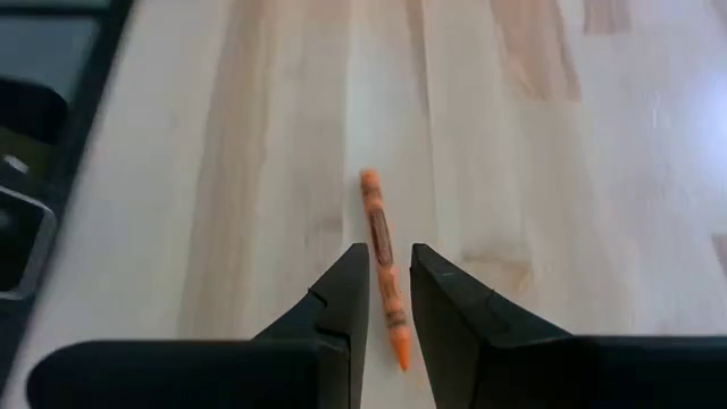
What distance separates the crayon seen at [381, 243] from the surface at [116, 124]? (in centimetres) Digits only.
16.2
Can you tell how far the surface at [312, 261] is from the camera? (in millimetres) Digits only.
175
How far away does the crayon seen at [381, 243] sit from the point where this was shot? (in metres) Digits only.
0.175
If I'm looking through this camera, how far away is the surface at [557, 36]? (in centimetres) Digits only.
22.5
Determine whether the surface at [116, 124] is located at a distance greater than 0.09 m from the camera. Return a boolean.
True
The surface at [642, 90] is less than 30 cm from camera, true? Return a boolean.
True
